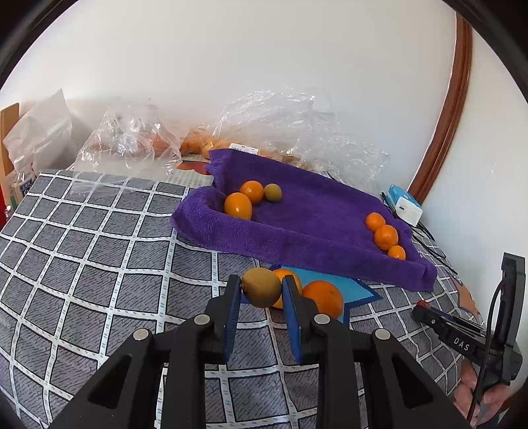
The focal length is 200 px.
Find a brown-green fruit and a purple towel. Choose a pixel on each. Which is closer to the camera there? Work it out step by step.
Brown-green fruit: pixel (261, 283), depth ≈ 11.0 cm
Purple towel: pixel (316, 230), depth ≈ 26.8 cm
Depths: 11.0 < 26.8
Closer to the camera: brown-green fruit
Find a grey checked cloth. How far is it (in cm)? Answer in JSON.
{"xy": [92, 268], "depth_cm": 12.7}
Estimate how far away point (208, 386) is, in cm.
9.6
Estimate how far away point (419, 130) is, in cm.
46.0
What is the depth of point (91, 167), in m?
0.20
